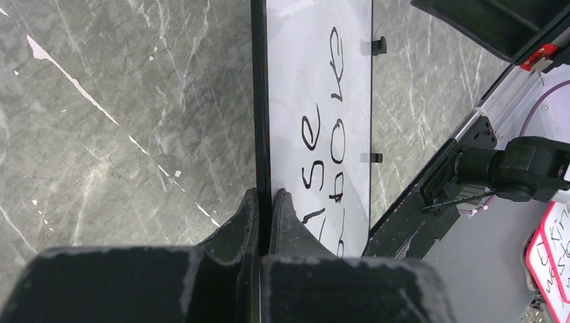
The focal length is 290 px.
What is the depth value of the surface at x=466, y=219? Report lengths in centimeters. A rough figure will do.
54 centimeters
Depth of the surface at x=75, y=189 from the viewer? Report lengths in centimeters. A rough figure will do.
28 centimeters
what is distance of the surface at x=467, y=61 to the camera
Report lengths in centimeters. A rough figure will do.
50 centimeters
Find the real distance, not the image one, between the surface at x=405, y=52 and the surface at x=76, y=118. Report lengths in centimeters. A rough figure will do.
43 centimeters
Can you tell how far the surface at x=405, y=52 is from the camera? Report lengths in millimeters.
437 millimeters
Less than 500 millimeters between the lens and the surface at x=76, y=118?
Yes
